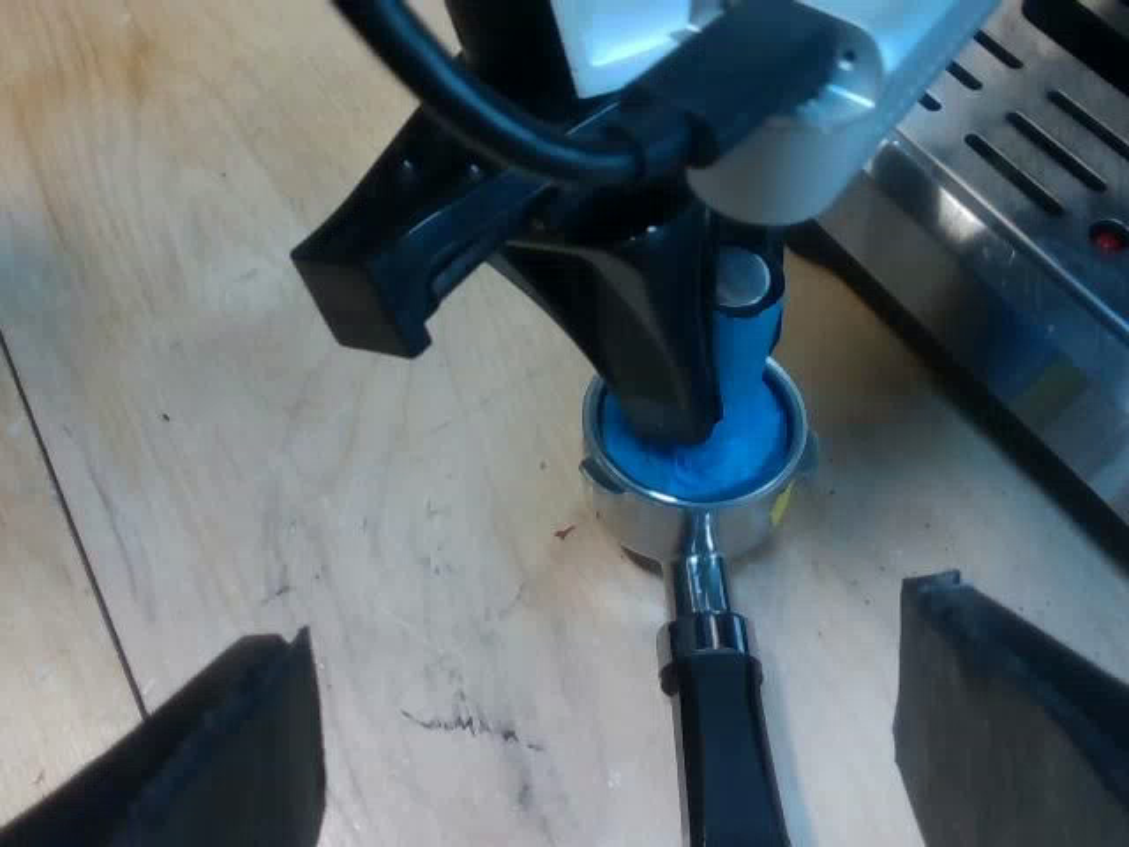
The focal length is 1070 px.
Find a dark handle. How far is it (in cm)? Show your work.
Location: (731, 798)
Edges: (680, 759), (767, 745)
Apparent size = sqrt((767 - 680)**2 + (759 - 745)**2) = 88 px
Physical size ~ 2.1 cm
Depth = focal length * physical size / apparent size = 1070 * 2.1 / 88 = 25.5 cm
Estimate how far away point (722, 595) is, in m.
0.28
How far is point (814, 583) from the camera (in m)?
0.30
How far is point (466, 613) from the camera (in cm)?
30.3
